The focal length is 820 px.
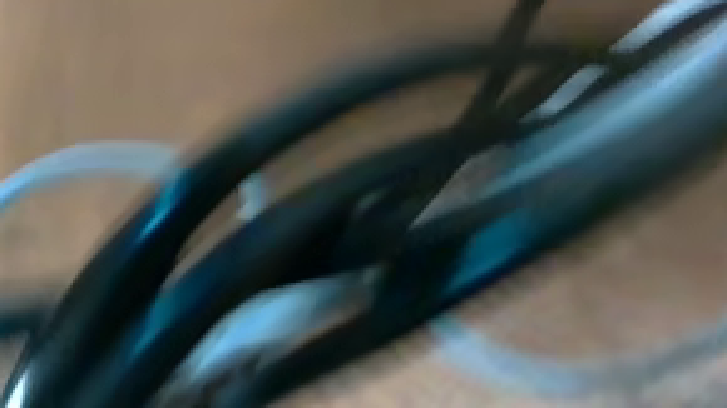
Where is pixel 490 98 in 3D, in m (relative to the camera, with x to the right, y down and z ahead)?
(0.031, -0.027, 0.215)

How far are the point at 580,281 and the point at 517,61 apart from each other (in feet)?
0.19

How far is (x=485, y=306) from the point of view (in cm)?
20.3

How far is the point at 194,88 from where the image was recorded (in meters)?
0.32

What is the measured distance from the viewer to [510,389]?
194 millimetres

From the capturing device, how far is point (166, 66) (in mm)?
334

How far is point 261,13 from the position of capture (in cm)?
29.1

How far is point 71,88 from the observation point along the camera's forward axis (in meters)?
0.40

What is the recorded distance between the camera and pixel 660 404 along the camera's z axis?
0.559 feet

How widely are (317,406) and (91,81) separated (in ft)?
0.73

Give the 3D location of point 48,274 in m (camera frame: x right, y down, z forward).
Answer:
(-0.155, 0.035, 0.383)

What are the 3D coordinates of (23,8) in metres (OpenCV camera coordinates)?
(-0.208, -0.120, 0.473)

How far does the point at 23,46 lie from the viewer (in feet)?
1.52

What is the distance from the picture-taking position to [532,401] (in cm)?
19.0
